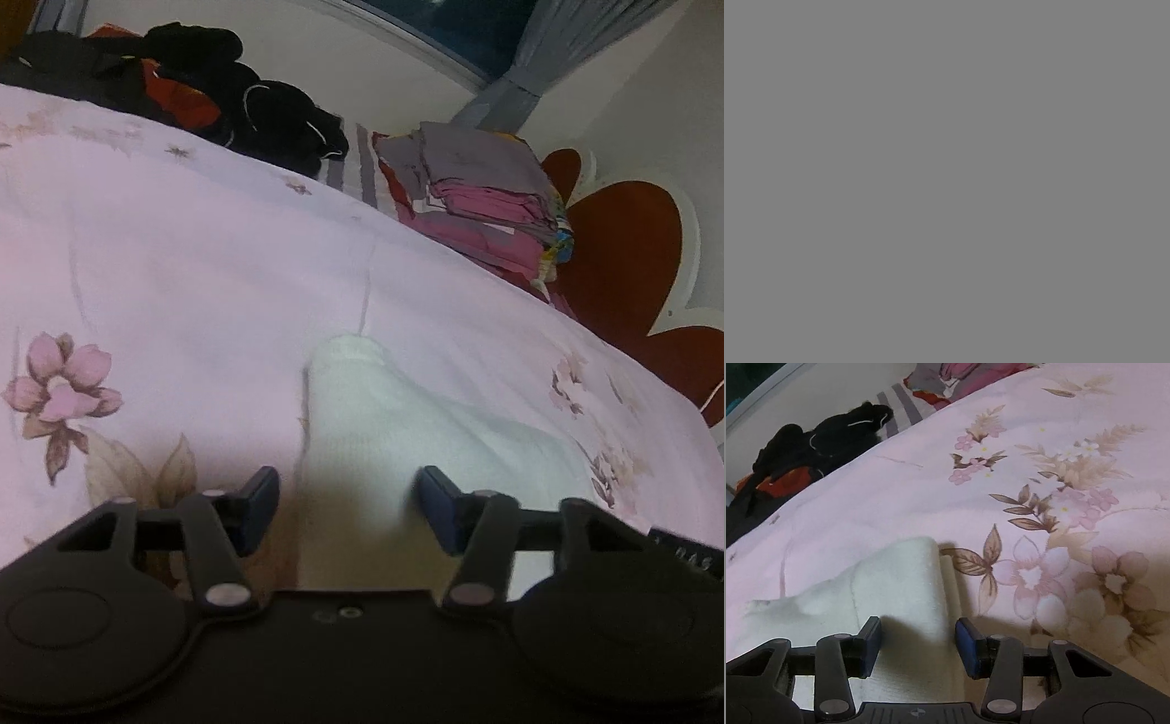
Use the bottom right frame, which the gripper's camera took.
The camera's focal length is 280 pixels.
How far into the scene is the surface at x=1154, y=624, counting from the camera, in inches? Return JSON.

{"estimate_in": 4.9}

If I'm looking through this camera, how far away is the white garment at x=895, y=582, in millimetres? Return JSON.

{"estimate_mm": 160}

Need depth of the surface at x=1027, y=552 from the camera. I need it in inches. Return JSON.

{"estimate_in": 7.4}

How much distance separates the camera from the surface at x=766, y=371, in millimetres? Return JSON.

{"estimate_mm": 1240}

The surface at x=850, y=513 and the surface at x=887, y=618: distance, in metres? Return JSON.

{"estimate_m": 0.173}

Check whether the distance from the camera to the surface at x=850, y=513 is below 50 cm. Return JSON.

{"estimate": true}

